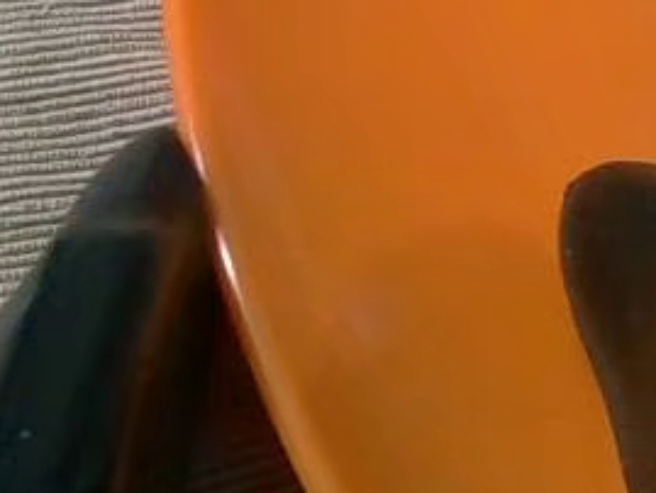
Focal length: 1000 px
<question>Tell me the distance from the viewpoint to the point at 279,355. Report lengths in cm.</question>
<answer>approx. 8.9 centimetres</answer>
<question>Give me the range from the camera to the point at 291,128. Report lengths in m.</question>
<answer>approx. 0.105 metres</answer>
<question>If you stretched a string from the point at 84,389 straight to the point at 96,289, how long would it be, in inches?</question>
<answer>approx. 0.4 inches</answer>
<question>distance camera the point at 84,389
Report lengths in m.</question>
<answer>approx. 0.066 metres</answer>
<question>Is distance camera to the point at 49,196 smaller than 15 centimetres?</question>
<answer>yes</answer>
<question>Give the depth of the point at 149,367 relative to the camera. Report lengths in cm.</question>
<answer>approx. 7.1 centimetres</answer>
